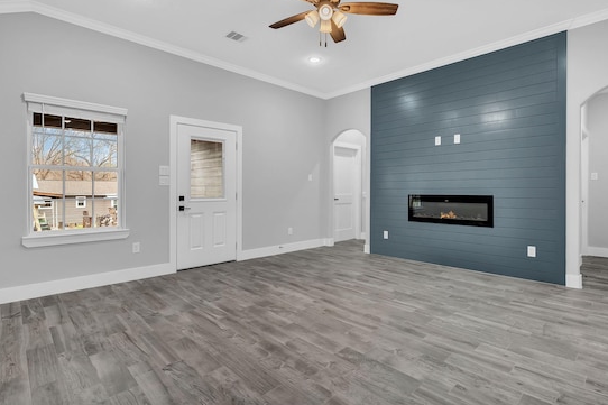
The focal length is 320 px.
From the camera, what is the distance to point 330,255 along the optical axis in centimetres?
577

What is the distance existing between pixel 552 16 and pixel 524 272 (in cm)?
312

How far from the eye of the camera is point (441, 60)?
4.62 m

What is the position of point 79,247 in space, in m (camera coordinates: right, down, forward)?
(-2.61, 0.51, 3.92)

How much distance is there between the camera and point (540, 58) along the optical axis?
12.3 ft

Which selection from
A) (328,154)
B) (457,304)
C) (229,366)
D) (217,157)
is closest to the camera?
(229,366)

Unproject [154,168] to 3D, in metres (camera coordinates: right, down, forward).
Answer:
(-2.01, -0.47, 4.43)

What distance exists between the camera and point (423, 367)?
6.91ft

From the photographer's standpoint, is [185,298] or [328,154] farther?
[328,154]

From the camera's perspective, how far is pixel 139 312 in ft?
10.5

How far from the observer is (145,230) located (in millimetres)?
4392

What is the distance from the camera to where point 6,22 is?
3433mm

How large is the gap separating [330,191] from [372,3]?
418 centimetres

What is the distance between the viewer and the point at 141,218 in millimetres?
4355

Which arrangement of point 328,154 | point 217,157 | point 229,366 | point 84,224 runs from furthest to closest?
point 328,154 → point 217,157 → point 84,224 → point 229,366

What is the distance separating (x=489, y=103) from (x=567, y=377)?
3513mm

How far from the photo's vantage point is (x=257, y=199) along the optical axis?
5.60 m

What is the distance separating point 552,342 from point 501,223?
2119 millimetres

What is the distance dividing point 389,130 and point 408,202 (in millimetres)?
1304

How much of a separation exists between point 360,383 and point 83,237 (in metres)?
3.58

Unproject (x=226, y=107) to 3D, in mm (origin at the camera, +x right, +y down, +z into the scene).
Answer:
(-1239, -1548, 5134)

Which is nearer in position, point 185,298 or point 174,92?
point 185,298

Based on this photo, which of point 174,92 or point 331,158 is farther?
point 331,158
